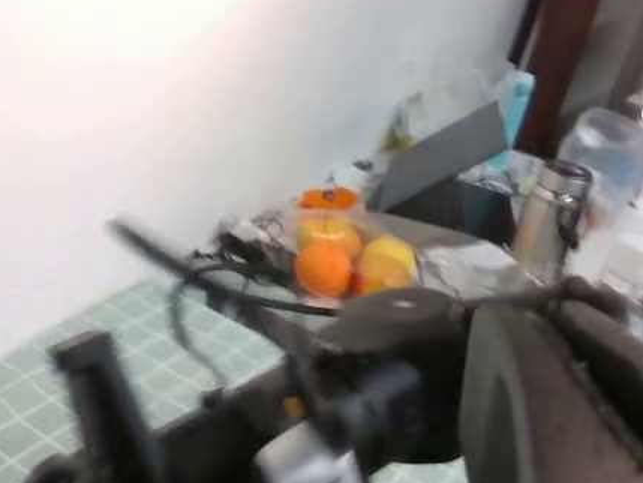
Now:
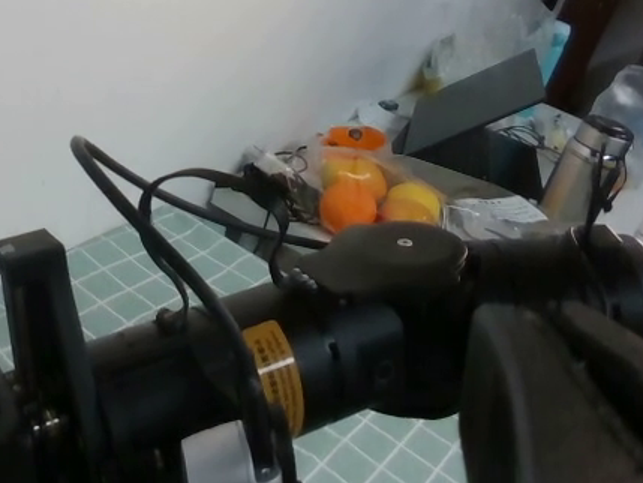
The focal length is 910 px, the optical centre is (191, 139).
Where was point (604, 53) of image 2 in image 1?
[574, 97]
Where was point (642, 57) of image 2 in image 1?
[610, 99]
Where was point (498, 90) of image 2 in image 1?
[464, 143]
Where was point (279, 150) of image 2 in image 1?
[255, 217]
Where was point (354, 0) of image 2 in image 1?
[316, 66]
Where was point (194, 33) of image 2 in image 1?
[157, 110]
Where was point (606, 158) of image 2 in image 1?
[568, 200]
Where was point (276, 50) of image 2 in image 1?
[242, 119]
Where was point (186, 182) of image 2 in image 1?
hidden
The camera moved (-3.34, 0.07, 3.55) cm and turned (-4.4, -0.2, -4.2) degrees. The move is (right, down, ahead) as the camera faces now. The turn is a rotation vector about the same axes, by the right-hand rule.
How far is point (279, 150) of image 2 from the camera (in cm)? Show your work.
In image 1: (255, 217)
Lens distortion: small
Corrected for the turn = (255, 217) rotated by (4.4, 0.2, 4.2) degrees = (255, 152)
Disparity in x = 255 - 279 = -24 px
Pixels from centre = 255 - 191 = 64 px
Depth = (focal length * move right - pixels from centre * move ahead) / disparity = (910 * (-3.34) - 64 * 3.55) / (-24) = (-3039.4 - 227.2) / (-24) = -3266.6 / (-24) = 136.1 cm
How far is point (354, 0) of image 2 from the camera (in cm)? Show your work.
In image 1: (316, 66)
Lens distortion: small
Corrected for the turn = (316, 66) rotated by (4.4, 0.2, 4.2) degrees = (328, 5)
Disparity in x = 328 - 354 = -26 px
Pixels from centre = 328 - 191 = 137 px
Depth = (focal length * move right - pixels from centre * move ahead) / disparity = (910 * (-3.34) - 137 * 3.55) / (-26) = (-3039.4 - 486.35) / (-26) = -3525.75 / (-26) = 135.6 cm
